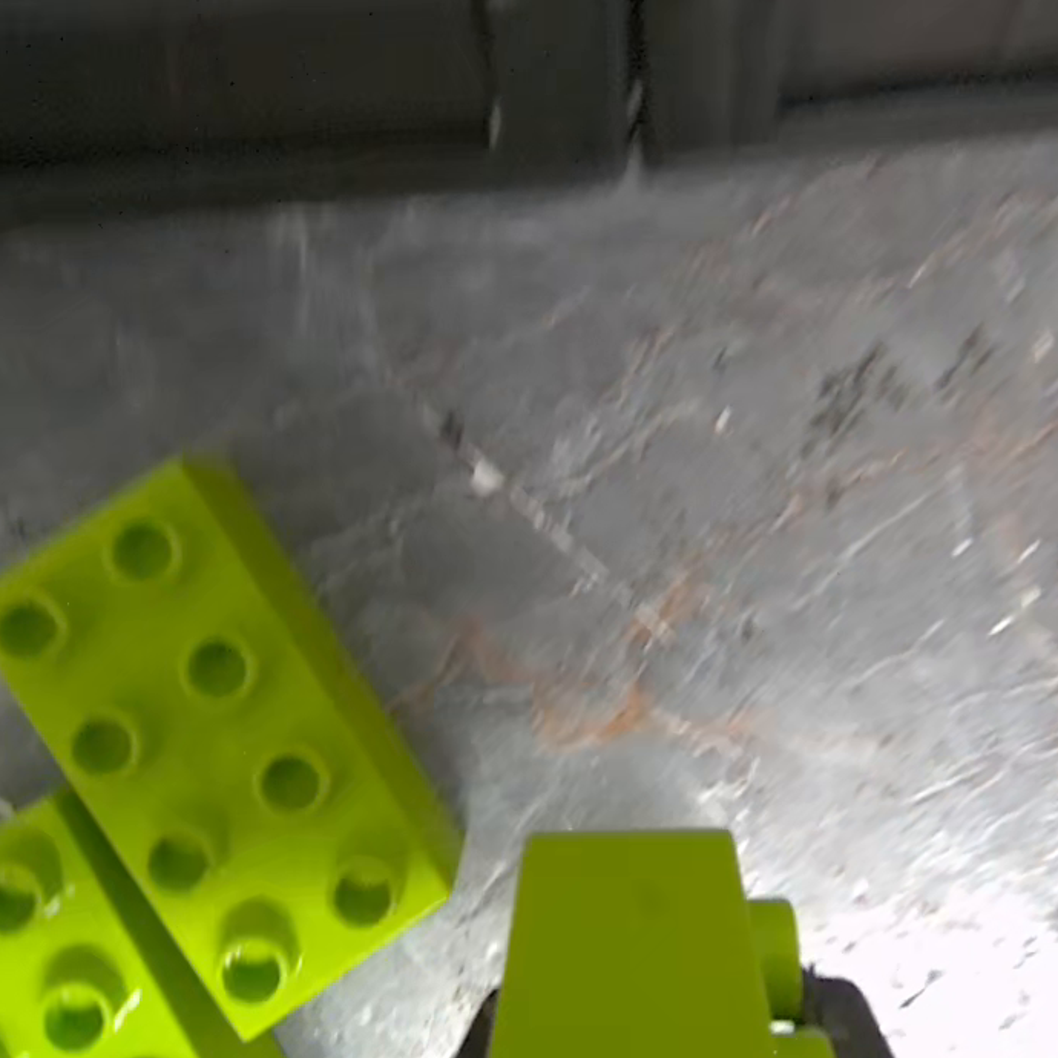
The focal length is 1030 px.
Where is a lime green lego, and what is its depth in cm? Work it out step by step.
Position in the image: (163, 647)
Edges: (81, 520), (364, 955)
Size in pixels = sqrt((364 - 81)^2 + (955 - 520)^2) = 519 px
Physical size: about 6.3 cm
Depth = focal length * physical size / size in pixels = 1030 * 6.3 / 519 = 12.5 cm
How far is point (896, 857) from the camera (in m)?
0.162
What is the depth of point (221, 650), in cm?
13.1
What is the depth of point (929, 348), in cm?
16.0
